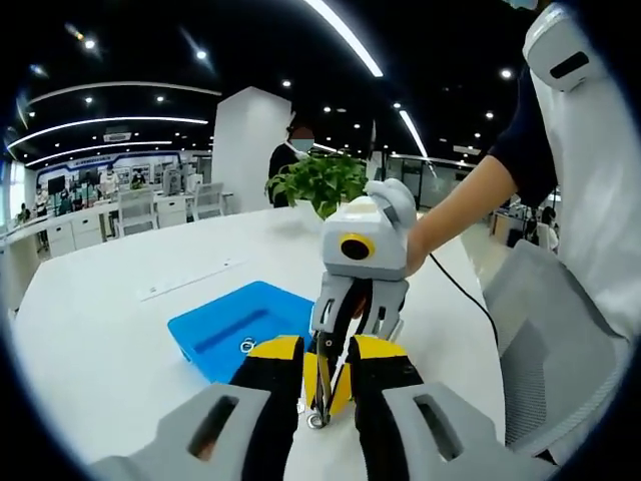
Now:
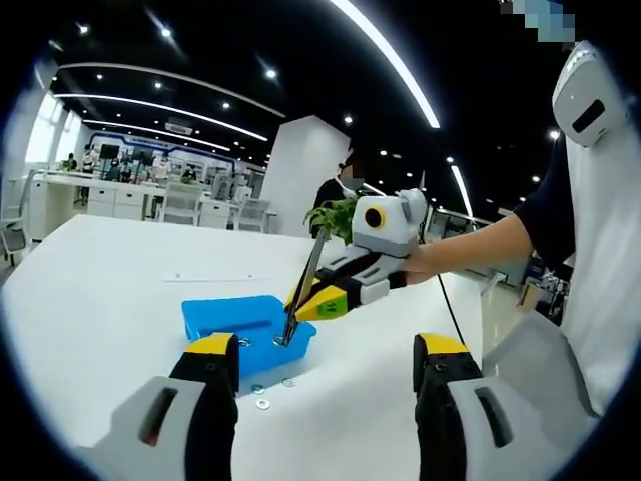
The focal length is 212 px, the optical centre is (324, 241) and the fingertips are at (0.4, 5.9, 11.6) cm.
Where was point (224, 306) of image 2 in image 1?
[213, 310]
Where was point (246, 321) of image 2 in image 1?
[240, 318]
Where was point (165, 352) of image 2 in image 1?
[165, 380]
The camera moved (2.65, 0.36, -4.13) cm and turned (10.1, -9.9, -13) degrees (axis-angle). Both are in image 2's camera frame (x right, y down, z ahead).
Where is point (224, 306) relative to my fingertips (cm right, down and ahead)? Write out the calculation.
Match in image 1: (213, 310)
Lens distortion: too large to triangulate
Estimated depth: about 29.3 cm
Right of the camera: about -15.6 cm
Down from the camera: about 10.1 cm
Offset = (right, down, depth) - fingertips = (-15.6, 10.1, 29.3) - (0.4, 5.9, 11.6) = (-16.0, 4.2, 17.7) cm
Between the fingers? no
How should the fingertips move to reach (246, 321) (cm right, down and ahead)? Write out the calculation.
Match in image 1: (240, 318)
Lens distortion: too large to triangulate
Estimated depth: about 32.4 cm
Right of the camera: about -13.2 cm
Down from the camera: about 13.6 cm
Offset = (right, down, depth) - fingertips = (-13.2, 13.6, 32.4) - (0.4, 5.9, 11.6) = (-13.6, 7.7, 20.8) cm
Between the fingers? no
